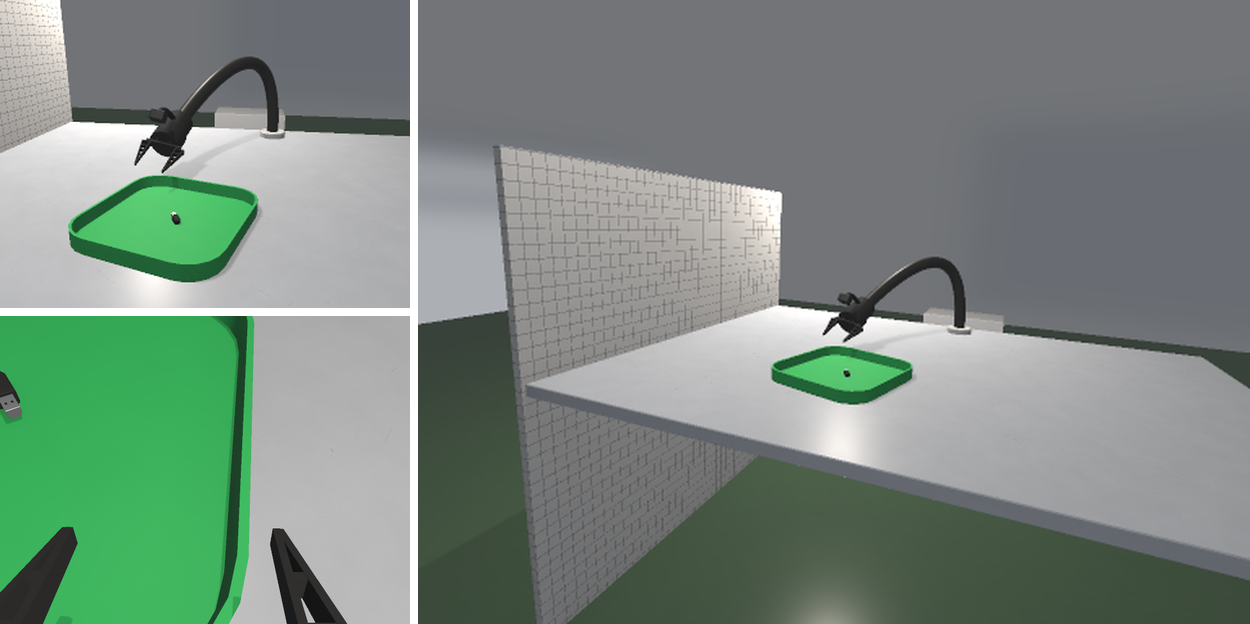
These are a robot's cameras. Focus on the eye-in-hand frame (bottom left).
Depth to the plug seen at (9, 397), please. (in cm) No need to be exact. Somewhere near 19 centimeters.
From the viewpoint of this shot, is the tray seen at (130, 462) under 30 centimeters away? Yes
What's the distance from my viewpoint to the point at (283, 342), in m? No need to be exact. It's roughly 0.29 meters from the lens.
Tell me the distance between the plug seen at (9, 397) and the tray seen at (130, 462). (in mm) Roughly 81 millimeters in a straight line.
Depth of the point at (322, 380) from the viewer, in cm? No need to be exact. Maybe 26 centimeters.
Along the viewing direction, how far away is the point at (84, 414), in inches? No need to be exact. It's roughly 8 inches from the lens.
